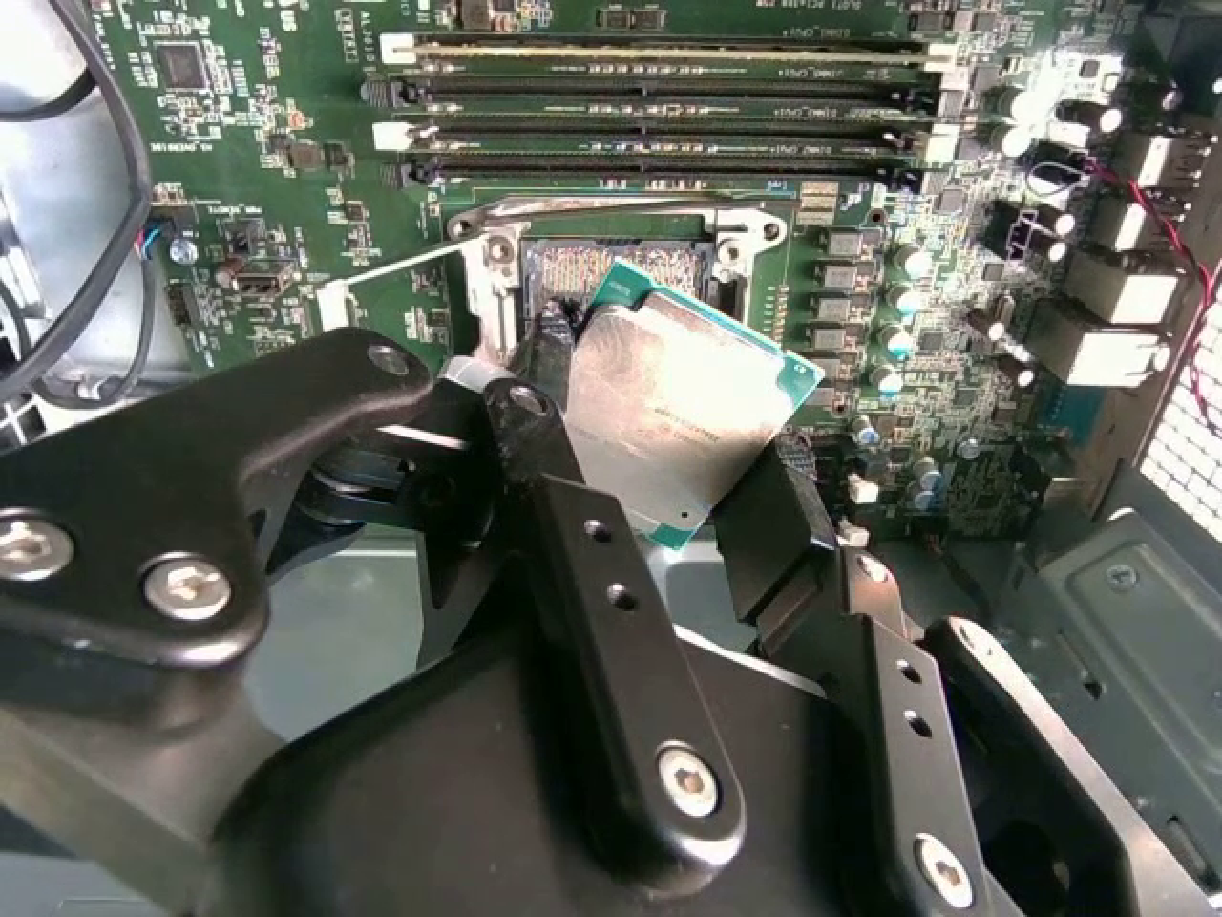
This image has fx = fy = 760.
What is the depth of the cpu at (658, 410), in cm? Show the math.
Physical span: about 3.9 cm
Edges: (570, 361), (750, 461)
Apparent span = sqrt((750 - 570)^2 + (461 - 361)^2) = 206 px
Depth = focal length * physical span / apparent span = 760 * 3.9 / 206 = 14.4 cm
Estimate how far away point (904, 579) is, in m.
0.277
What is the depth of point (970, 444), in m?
0.271
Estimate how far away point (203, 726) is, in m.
0.062
